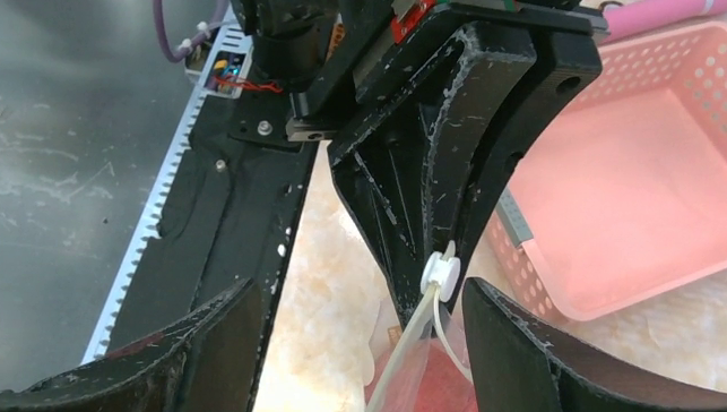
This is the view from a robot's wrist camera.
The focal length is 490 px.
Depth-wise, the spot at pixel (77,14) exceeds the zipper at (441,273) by 14.3 inches.
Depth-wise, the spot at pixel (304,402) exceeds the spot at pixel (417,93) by 8.4 inches.
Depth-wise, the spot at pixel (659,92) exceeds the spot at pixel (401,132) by 13.5 inches.
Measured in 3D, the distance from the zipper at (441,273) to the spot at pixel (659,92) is 18.8 inches.
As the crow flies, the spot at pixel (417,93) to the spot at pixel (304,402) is 11.2 inches.
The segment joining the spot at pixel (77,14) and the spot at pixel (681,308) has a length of 25.9 inches.
